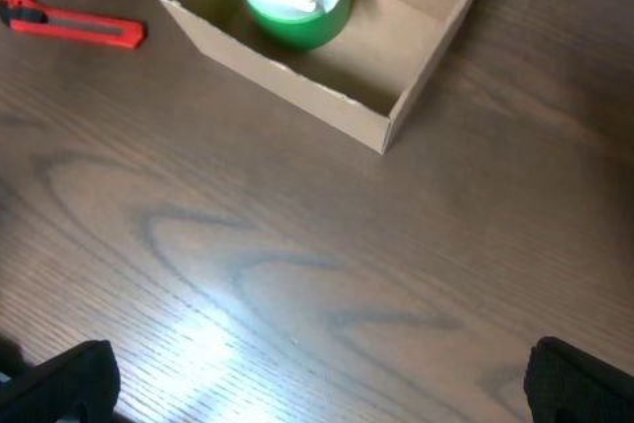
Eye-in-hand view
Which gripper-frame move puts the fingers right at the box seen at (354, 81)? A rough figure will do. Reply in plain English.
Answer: Roughly 1 in to the right, 1 in up and 13 in forward.
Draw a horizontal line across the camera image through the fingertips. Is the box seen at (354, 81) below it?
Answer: No.
